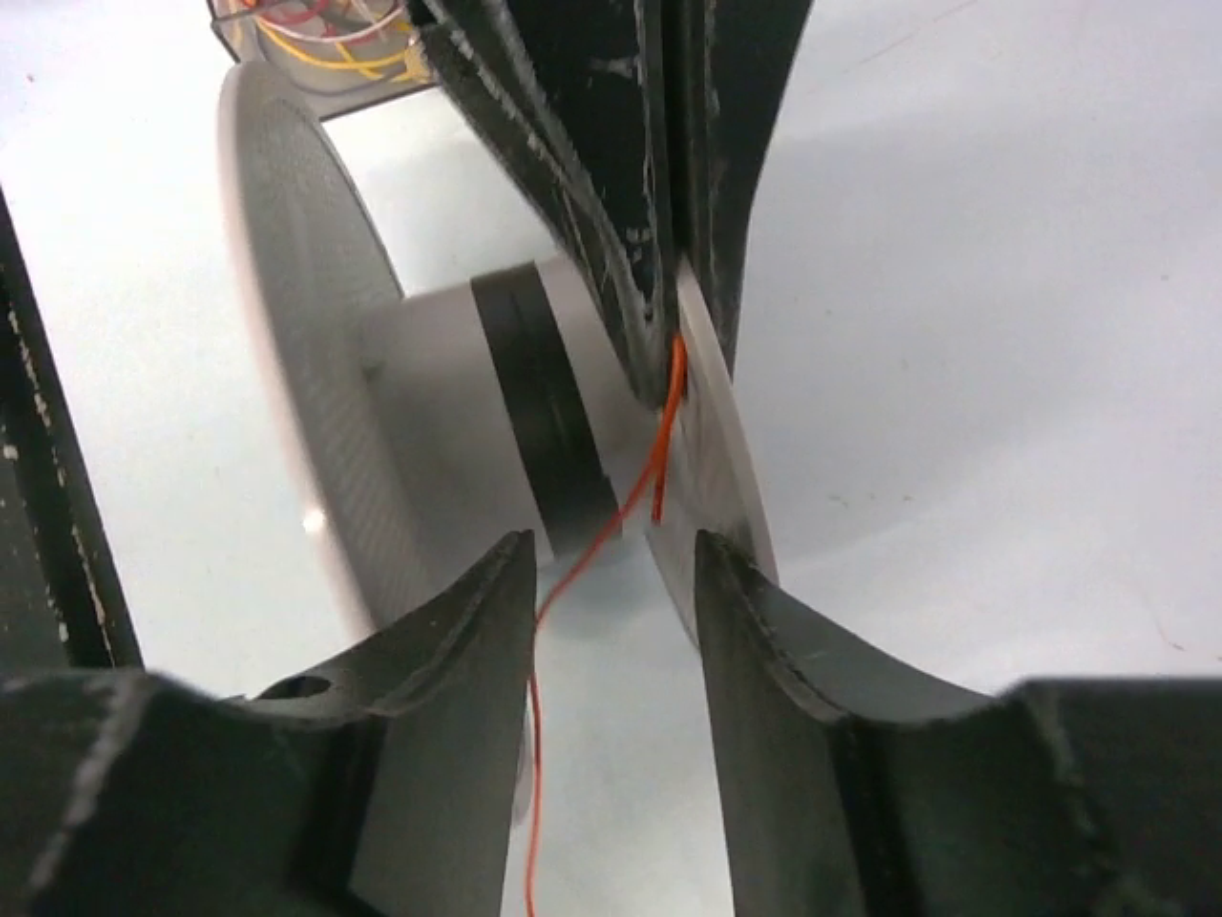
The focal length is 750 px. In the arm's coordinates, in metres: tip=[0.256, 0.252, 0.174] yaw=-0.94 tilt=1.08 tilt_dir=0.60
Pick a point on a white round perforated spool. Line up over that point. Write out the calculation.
White round perforated spool: at (711, 476)
Where the gripper would land: (594, 579)
Error right in the picture ≈ 0.016 m
Error up in the picture ≈ 0.010 m
Picture right, in the arm's axes = (cos(yaw), sin(yaw)) = (cos(-0.94), sin(-0.94)) = (0.590, -0.808)
Picture up, in the arm's axes = (-sin(yaw), cos(yaw)) = (0.808, 0.590)
Move = error right · picture right + error up · picture up = 0.016 · (0.590, -0.808) + 0.010 · (0.808, 0.590) = (0.018, -0.007) m
Target = tip + move = (0.256, 0.252) + (0.018, -0.007) = (0.274, 0.245) m
Length of the move = √(0.018² + (-0.007)²) = 0.019 m
Lined up already (within 0.02 m)? 0.019 < 0.02, so yes
